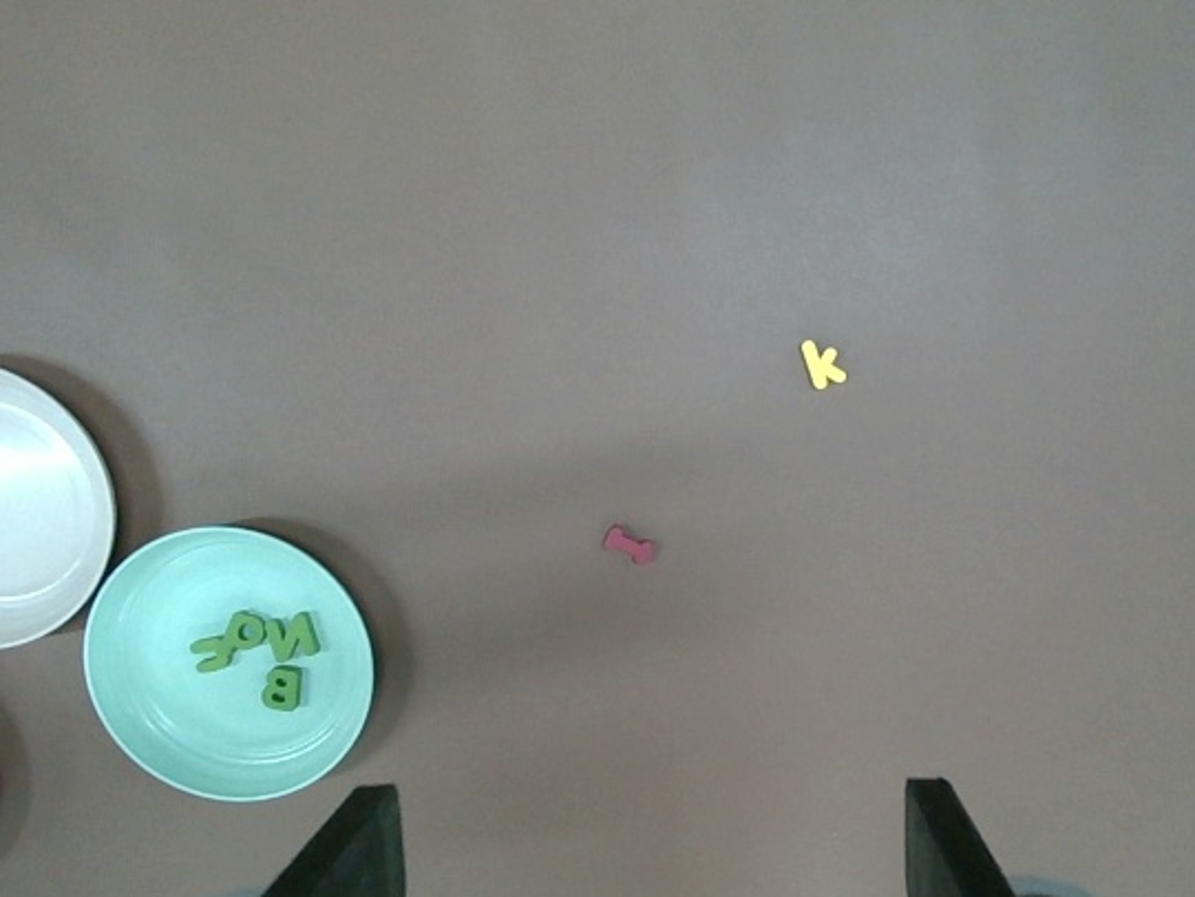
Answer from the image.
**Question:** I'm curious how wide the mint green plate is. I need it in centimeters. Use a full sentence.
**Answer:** The width across the mint green plate works out to 19.8 cm.

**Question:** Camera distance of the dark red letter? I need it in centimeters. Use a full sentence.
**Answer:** From the lens, the dark red letter is about 59.3 cm away.

